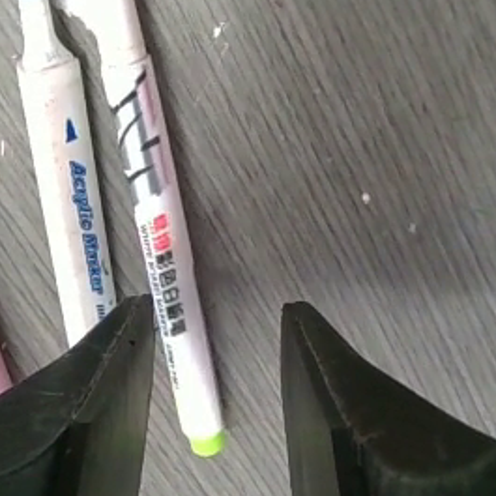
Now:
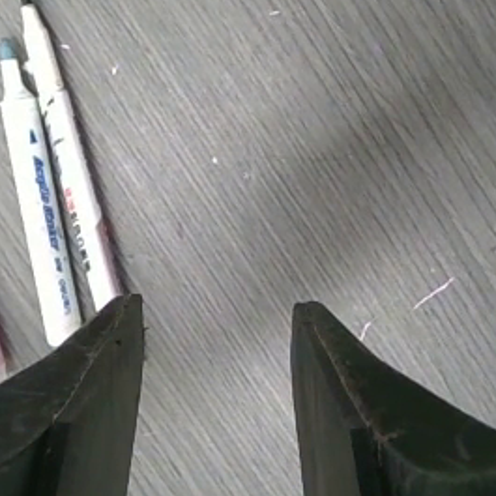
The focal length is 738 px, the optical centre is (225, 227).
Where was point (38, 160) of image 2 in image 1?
[78, 166]
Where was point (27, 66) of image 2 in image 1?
[66, 2]
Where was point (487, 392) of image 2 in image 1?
out of view
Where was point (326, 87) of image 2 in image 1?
out of view
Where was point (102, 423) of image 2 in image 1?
on the gripper
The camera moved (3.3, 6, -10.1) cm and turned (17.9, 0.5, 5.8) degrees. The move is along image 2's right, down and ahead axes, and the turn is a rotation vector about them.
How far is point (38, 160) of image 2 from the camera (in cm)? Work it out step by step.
Match in image 1: (78, 166)
Lens distortion: small
With the camera's turn undone = (78, 166) rotated by (-17.9, -0.5, -5.8) degrees = (74, 416)
Parallax in y = 416 − 160 = 256 px
Pixels from centre = 416 − 227 = 189 px
Depth = (focal length × move down − pixels from centre × move ahead) ÷ parallax = (738 × 6 − 189 × (-10.1)) ÷ 256 = (4428 − (-1908.9)) ÷ 256 = 6336.9 ÷ 256 = 24.8 cm
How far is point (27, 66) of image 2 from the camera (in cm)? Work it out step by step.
Match in image 1: (66, 2)
Lens distortion: small
With the camera's turn undone = (66, 2) rotated by (-17.9, -0.5, -5.8) degrees = (56, 255)
Parallax in y = 255 − 66 = 189 px
Pixels from centre = 255 − 227 = 28 px
Depth = (focal length × move down − pixels from centre × move ahead) ÷ parallax = (738 × 6 − 28 × (-10.1)) ÷ 189 = (4428 − (-282.8)) ÷ 189 = 4710.8 ÷ 189 = 24.9 cm
